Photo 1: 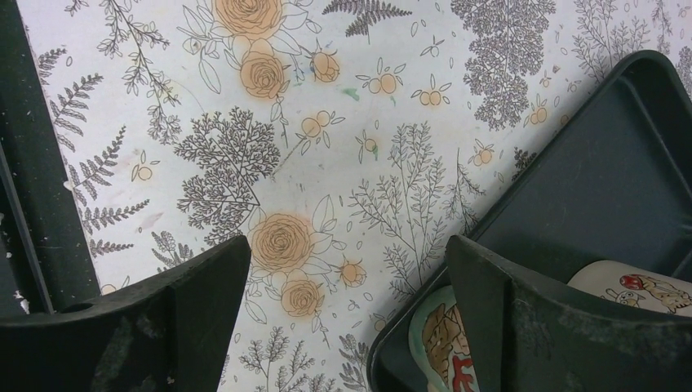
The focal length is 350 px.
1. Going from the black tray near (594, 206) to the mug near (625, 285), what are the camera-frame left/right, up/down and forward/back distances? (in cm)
0.2 right, 6.1 down, 3.3 back
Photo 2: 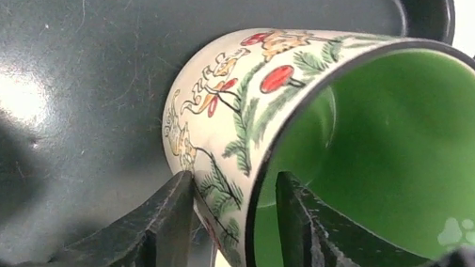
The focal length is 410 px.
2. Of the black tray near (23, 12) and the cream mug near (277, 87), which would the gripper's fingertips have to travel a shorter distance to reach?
cream mug
